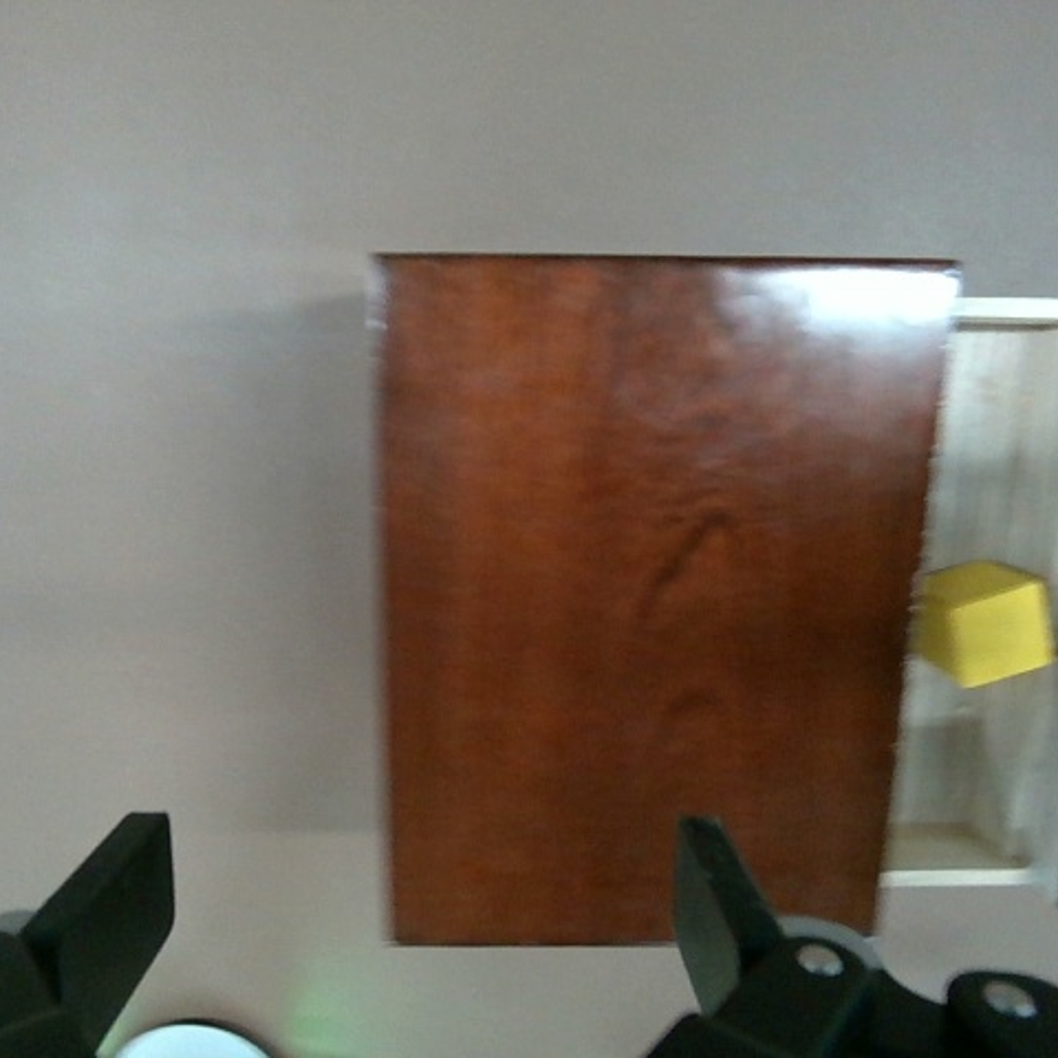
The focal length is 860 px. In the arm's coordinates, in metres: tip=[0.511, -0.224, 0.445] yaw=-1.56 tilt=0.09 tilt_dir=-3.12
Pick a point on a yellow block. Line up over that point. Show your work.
Yellow block: at (986, 622)
Where the gripper would land: (454, 579)
Offset right in the picture: about 0.279 m
Offset up in the picture: about -0.037 m
Picture right, in the arm's axes = (cos(yaw), sin(yaw)) = (cos(-1.56), sin(-1.56)) = (0.011, -1.000)
Picture up, in the arm's axes = (-sin(yaw), cos(yaw)) = (1.000, 0.011)
Move = offset right * picture right + offset up * picture up = 0.279 * (0.011, -1.000) + (-0.037) * (1.000, 0.011) = (-0.034, -0.279) m
Goal = tip + move = (0.511, -0.224) + (-0.034, -0.279) = (0.477, -0.503) m
Length of the move = sqrt((-0.034)^2 + (-0.279)^2) = 0.281 m
Lined up before moving (within 0.02 m)? 0.281 >= 0.02, so no
